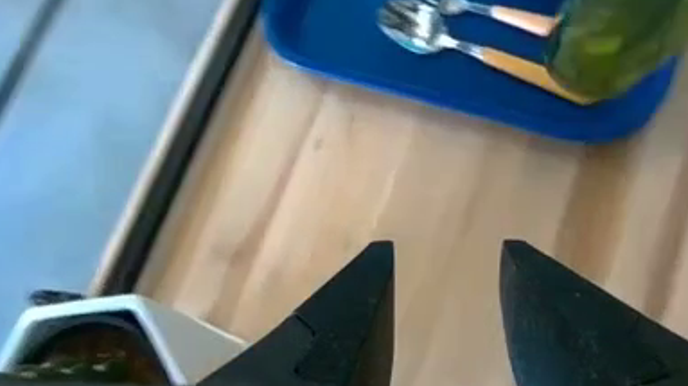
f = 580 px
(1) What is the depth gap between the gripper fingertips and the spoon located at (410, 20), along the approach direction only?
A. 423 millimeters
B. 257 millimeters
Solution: A
